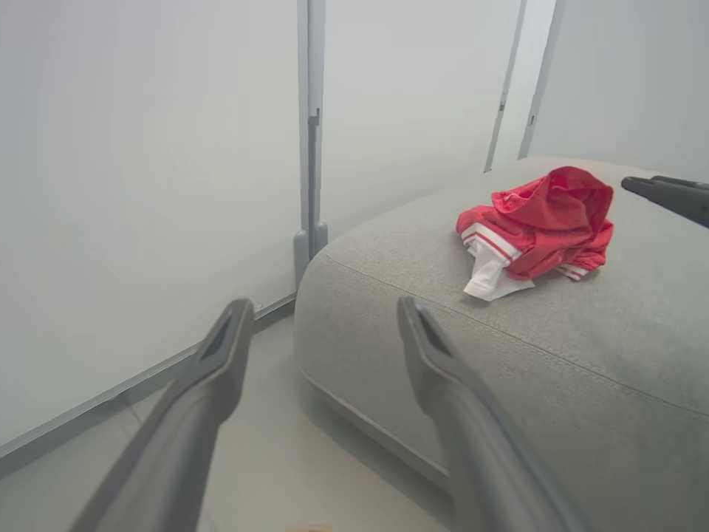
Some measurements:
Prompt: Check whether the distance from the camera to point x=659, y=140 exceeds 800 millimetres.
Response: Yes.

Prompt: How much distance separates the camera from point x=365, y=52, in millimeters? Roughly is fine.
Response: Maybe 800 millimetres.

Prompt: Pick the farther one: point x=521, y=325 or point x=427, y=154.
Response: The farther one is point x=427, y=154.

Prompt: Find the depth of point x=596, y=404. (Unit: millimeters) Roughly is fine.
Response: The camera is 338 millimetres from point x=596, y=404.

